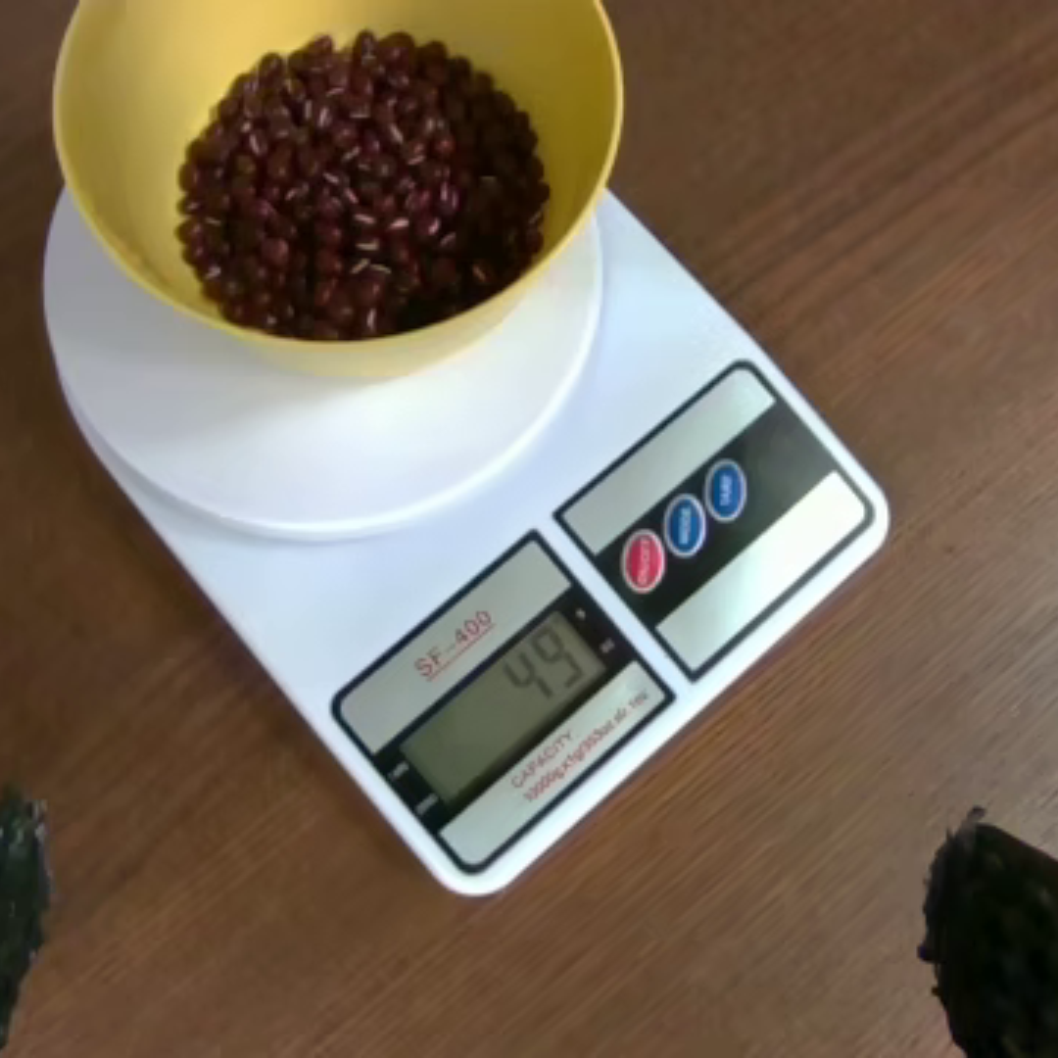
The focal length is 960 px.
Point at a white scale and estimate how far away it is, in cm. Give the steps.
Position in the image: (298, 442)
Edge pixels: (213, 605), (645, 233)
Apparent size = √((645 - 213)² + (605 - 233)²) = 570 px
Real size ≈ 15.1 cm
Depth = focal length × real size / apparent size = 960 × 15.1 / 570 = 25.4 cm
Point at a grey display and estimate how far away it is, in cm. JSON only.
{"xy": [533, 692], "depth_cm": 23.8}
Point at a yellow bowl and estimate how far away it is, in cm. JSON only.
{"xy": [562, 119], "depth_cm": 22.7}
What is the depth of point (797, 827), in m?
0.249
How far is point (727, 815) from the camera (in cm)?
25.0
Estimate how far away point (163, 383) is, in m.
0.235
